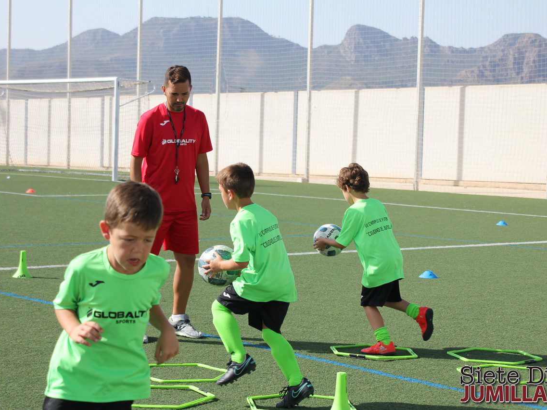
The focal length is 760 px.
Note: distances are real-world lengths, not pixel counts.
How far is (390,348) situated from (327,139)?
80.6ft

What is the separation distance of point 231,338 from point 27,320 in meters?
2.14

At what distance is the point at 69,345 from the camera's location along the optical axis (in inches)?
107

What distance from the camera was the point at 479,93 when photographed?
83.5 ft

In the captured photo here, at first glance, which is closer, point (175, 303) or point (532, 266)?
point (175, 303)

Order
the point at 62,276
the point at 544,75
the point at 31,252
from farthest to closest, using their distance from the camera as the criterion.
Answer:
the point at 544,75
the point at 31,252
the point at 62,276

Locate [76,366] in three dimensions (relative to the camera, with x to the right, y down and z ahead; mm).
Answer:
(-692, 567, 2675)

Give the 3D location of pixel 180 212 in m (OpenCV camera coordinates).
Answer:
(-0.71, 0.06, 5.79)

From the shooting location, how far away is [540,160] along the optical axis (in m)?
24.0

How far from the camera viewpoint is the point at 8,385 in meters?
4.25

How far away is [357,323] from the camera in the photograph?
6.06 meters

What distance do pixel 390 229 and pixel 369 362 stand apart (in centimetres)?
104

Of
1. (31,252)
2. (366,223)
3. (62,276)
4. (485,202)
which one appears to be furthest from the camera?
(485,202)

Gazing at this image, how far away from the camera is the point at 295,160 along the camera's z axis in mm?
30370

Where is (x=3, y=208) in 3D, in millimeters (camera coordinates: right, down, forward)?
(-5158, 74, 14577)

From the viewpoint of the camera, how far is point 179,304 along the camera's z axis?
5.78 m

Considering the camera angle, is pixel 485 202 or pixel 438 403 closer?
pixel 438 403

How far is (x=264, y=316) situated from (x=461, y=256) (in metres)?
5.96

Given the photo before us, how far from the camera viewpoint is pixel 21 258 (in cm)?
750

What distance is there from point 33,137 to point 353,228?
3383 cm

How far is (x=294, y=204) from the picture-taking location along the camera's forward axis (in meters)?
17.4

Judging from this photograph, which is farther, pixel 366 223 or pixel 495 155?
pixel 495 155

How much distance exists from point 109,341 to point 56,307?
0.76 feet
